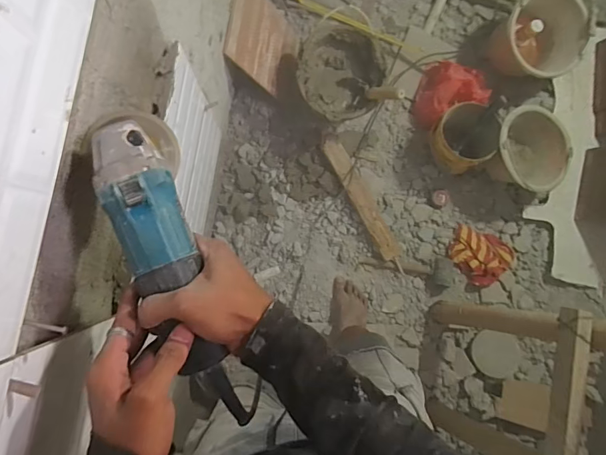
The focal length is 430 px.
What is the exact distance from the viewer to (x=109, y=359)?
0.36m

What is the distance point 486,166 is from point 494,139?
3.61 inches

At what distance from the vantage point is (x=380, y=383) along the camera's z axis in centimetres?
69.0

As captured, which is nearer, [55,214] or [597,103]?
[55,214]

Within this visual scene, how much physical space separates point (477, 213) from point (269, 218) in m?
0.65

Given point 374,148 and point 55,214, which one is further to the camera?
point 374,148

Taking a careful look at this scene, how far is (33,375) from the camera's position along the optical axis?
0.39 metres

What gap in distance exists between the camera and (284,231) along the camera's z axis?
1.33 meters

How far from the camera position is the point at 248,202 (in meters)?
1.33

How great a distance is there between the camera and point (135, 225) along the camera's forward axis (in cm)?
38.5

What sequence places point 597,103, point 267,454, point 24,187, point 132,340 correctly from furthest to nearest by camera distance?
point 597,103 → point 267,454 → point 132,340 → point 24,187

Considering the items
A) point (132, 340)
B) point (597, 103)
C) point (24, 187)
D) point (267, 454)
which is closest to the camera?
point (24, 187)

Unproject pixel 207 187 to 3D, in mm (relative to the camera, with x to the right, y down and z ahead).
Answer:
(-228, -99, 1036)

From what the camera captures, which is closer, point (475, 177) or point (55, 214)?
point (55, 214)

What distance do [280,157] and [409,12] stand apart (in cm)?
64.6

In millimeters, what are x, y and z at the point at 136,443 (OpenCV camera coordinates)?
(-121, 156, 327)

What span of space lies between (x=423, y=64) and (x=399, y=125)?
20.5 cm

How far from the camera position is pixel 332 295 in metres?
1.33

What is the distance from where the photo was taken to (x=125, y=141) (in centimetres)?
40.1

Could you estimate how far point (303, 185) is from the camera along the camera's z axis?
4.381ft

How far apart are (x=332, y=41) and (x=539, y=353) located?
3.661 ft

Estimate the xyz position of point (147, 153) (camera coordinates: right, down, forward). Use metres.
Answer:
(-0.144, -0.070, 0.400)

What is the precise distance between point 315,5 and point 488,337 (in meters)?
1.20
